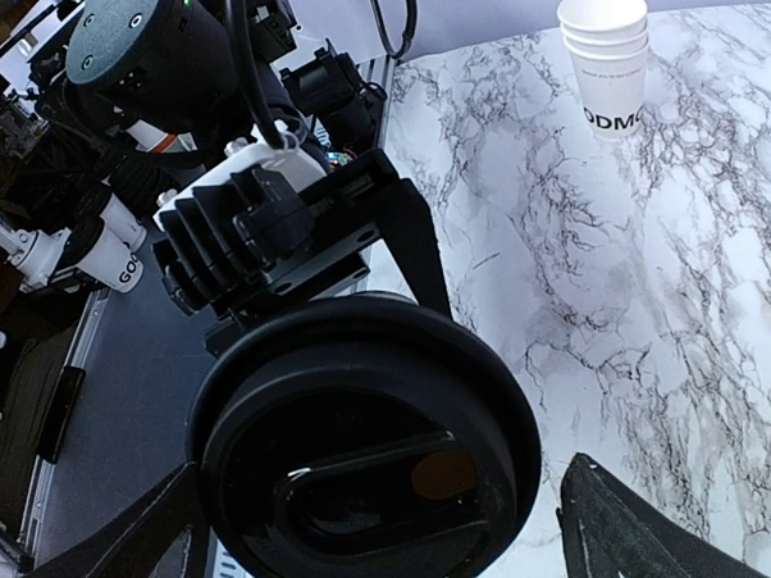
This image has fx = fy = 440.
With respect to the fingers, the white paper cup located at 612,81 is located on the right.
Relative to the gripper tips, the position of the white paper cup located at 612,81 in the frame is higher.
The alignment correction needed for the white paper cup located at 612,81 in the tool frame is 21.9 centimeters right and 9.1 centimeters up.
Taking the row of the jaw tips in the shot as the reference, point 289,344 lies above it.
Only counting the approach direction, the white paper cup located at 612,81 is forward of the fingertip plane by 33.2 centimeters.
